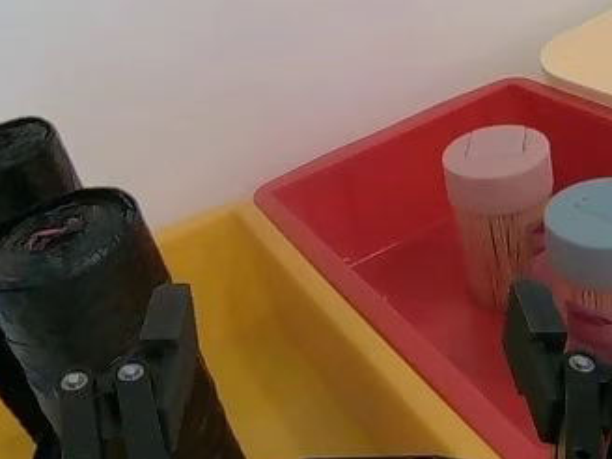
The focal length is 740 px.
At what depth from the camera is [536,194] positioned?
1.179 ft

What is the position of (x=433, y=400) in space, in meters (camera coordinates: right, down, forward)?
(0.047, 0.062, 0.266)

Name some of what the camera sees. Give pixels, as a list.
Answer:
- garbage bag (84, 277)

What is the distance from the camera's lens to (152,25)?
432mm

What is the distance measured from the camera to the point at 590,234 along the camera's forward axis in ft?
0.956

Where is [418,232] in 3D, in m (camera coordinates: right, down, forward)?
(0.075, 0.002, 0.487)

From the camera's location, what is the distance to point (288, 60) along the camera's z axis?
475 millimetres

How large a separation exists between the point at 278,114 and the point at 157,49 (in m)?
0.092

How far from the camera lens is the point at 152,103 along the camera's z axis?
453mm

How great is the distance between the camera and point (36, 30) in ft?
1.335

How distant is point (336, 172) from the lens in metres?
0.450

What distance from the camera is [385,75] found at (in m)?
0.505

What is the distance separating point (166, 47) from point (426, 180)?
182mm

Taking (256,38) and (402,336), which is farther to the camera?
(256,38)

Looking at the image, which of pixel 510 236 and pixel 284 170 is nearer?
pixel 510 236

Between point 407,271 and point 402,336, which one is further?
point 407,271

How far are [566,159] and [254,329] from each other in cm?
21.4

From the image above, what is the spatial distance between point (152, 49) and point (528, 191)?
0.233 m
